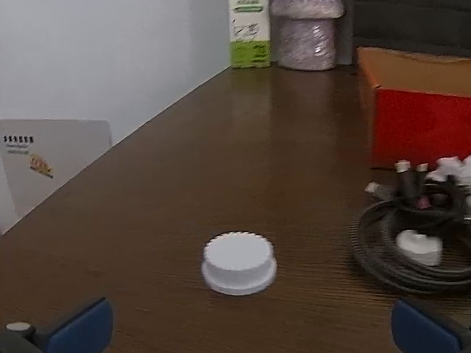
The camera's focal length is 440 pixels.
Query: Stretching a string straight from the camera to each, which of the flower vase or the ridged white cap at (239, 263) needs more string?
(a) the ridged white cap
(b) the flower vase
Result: (b) the flower vase
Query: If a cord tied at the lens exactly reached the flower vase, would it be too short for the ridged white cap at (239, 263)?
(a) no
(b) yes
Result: (a) no
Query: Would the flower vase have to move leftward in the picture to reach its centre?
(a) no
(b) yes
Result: (b) yes
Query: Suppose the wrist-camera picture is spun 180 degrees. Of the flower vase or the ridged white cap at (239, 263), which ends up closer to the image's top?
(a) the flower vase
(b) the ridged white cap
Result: (b) the ridged white cap
